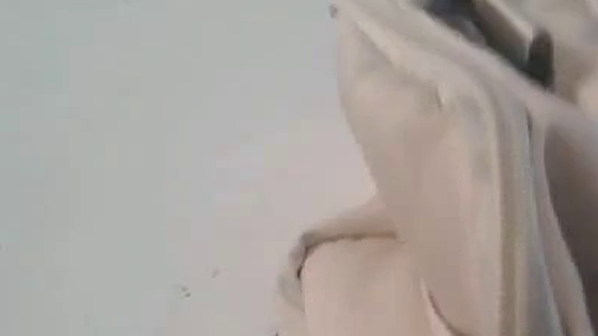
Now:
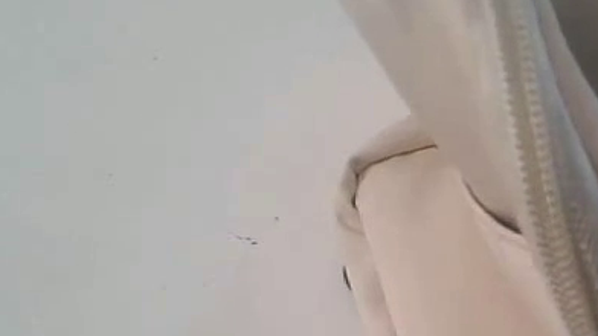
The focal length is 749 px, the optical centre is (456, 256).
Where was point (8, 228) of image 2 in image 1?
out of view
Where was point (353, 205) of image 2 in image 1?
[297, 276]
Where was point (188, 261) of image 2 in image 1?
[123, 302]
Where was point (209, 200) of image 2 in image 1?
[155, 244]
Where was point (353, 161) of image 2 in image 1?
[306, 235]
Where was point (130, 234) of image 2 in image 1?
[68, 263]
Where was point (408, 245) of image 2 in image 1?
[347, 326]
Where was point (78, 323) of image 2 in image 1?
out of view
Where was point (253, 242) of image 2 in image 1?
[193, 294]
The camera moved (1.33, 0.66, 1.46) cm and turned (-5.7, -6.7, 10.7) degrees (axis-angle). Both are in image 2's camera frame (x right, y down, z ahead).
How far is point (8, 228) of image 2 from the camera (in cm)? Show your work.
Same point in image 1: out of view, so can't triangulate
Depth ≈ 31.0 cm
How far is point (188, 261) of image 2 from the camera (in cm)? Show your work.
Same point in image 1: (123, 302)
Lens distortion: small
Corrected for the turn = (123, 302) rotated by (5.7, 6.7, -10.7) degrees = (231, 278)
Disparity in x = 231 - 188 = 43 px
Pixels from centre = 231 - 456 = -225 px
Depth = (focal length × move right - pixels from centre × move ahead) / disparity = (749 × 1.33 - (-225) × 1.46) / 43 = (996.17 - (-328.5)) / 43 = 1324.67 / 43 = 30.8 cm
